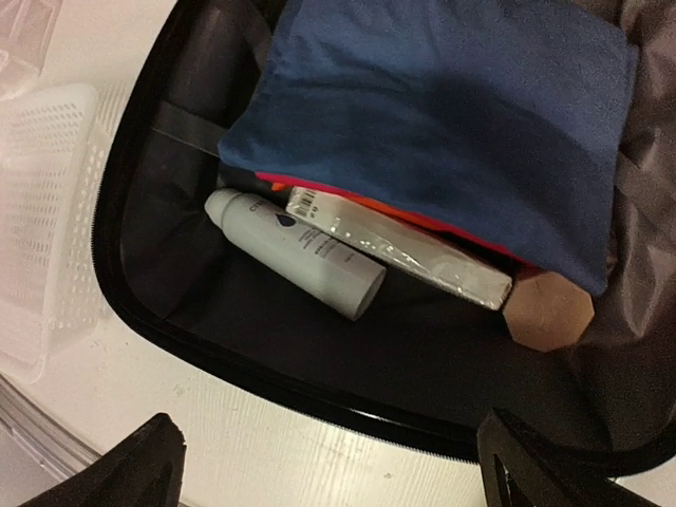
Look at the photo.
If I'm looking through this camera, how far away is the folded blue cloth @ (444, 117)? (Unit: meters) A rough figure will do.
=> 0.21 m.
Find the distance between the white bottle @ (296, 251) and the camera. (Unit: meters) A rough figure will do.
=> 0.25 m.
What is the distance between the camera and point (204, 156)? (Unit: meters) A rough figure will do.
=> 0.27 m.
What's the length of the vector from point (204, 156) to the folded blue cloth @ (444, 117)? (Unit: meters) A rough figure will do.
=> 0.18 m.
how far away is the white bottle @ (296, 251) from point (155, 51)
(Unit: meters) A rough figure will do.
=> 0.18 m.
